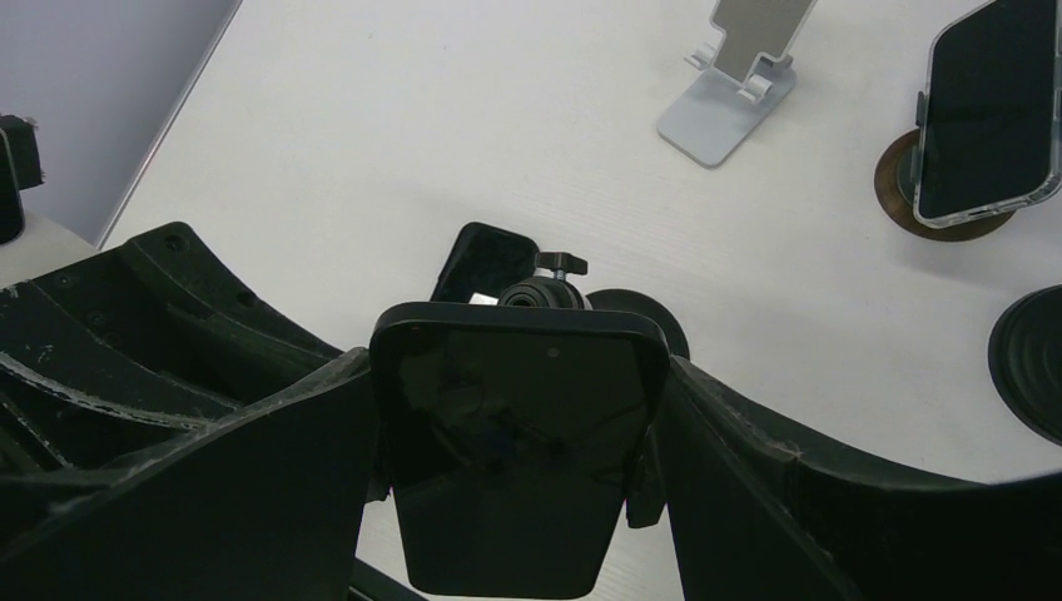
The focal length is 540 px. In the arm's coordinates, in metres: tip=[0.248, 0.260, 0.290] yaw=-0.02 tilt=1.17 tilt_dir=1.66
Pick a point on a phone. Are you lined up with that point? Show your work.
Phone: at (517, 388)
Where the gripper would land, going straight down: (517, 364)
Error right in the image ≈ 0.005 m
Error up in the image ≈ -0.009 m
Image right, in the arm's axes = (cos(yaw), sin(yaw)) = (cos(-0.02), sin(-0.02)) = (1.000, -0.020)
Image up, in the arm's axes = (-sin(yaw), cos(yaw)) = (0.020, 1.000)
Move = error right × image right + error up × image up = 0.005 × (1.000, -0.020) + (-0.009) × (0.020, 1.000) = (0.005, -0.009) m
Goal = tip + move = (0.248, 0.260) + (0.005, -0.009) = (0.253, 0.251) m
Distance to move = √(0.005² + (-0.009)²) = 0.010 m
Lined up (within 0.02 m)? 0.010 < 0.02, so yes
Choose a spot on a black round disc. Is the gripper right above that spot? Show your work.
Black round disc: at (1027, 334)
Where the gripper would land, going straight down: (517, 364)
Error right in the image ≈ 0.276 m
Error up in the image ≈ 0.054 m
Image right, in the arm's axes = (cos(yaw), sin(yaw)) = (cos(-0.02), sin(-0.02)) = (1.000, -0.020)
Image up, in the arm's axes = (-sin(yaw), cos(yaw)) = (0.020, 1.000)
Move = error right × image right + error up × image up = 0.276 × (1.000, -0.020) + 0.054 × (0.020, 1.000) = (0.277, 0.048) m
Goal = tip + move = (0.248, 0.260) + (0.277, 0.048) = (0.525, 0.308) m
Distance to move = √(0.277² + 0.048²) = 0.281 m
Lined up (within 0.02 m)? 0.281 ≥ 0.02, so no
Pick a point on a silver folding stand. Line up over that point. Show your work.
Silver folding stand: at (747, 82)
Where the gripper would land, going straight down: (517, 364)
Error right in the image ≈ 0.114 m
Error up in the image ≈ 0.248 m
Image right, in the arm's axes = (cos(yaw), sin(yaw)) = (cos(-0.02), sin(-0.02)) = (1.000, -0.020)
Image up, in the arm's axes = (-sin(yaw), cos(yaw)) = (0.020, 1.000)
Move = error right × image right + error up × image up = 0.114 × (1.000, -0.020) + 0.248 × (0.020, 1.000) = (0.119, 0.246) m
Goal = tip + move = (0.248, 0.260) + (0.119, 0.246) = (0.367, 0.506) m
Distance to move = √(0.119² + 0.246²) = 0.273 m
Already lined up (within 0.02 m)? 0.273 ≥ 0.02, so no
